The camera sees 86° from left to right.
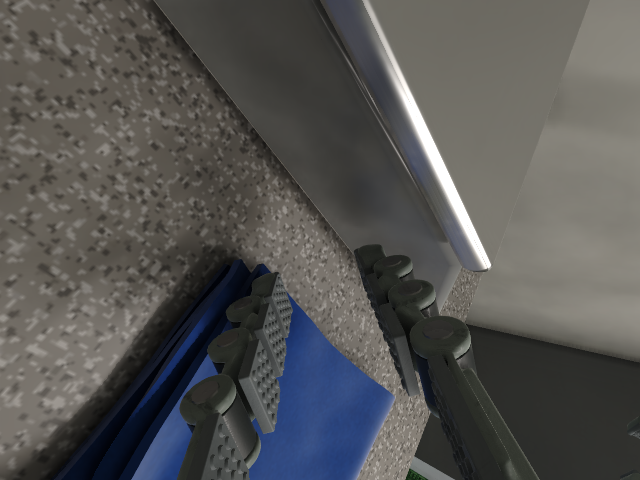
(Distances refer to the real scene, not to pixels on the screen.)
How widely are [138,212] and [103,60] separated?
61 millimetres

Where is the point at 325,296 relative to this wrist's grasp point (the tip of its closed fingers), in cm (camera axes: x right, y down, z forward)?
(0.2, 1.1, 7.6)

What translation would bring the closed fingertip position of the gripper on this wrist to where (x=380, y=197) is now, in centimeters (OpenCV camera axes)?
(2.6, -4.5, 0.8)

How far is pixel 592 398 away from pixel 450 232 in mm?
1046

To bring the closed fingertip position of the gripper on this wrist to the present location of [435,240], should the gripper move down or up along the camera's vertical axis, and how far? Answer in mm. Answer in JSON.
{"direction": "up", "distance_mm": 25}

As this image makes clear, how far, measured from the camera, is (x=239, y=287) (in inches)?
6.39

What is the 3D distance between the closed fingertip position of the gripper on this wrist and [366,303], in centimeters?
11.2

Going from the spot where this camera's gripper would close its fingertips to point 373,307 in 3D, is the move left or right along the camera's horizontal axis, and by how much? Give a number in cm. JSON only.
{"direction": "right", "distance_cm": 1.9}

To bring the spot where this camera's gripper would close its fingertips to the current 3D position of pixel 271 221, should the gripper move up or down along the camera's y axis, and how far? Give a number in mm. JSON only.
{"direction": "up", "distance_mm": 36}

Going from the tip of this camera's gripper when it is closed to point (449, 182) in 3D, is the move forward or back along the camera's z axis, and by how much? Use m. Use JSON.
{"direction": "back", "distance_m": 0.031}

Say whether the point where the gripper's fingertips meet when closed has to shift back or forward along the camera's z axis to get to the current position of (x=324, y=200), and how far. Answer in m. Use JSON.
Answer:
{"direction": "forward", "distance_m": 0.035}

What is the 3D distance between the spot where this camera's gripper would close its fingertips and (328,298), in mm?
79

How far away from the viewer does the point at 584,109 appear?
48.0 centimetres

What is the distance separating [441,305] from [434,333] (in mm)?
138

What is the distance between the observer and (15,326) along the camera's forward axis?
12.1cm

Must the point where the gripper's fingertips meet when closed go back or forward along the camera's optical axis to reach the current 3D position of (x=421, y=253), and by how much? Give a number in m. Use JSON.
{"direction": "forward", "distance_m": 0.027}

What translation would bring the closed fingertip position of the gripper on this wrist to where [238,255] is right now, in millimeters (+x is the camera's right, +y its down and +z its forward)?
(-44, -18, 32)

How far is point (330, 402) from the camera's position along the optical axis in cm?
20.1

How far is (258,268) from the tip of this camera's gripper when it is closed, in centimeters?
4.0

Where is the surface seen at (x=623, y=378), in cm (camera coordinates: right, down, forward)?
(75.6, 34.5, 85.5)
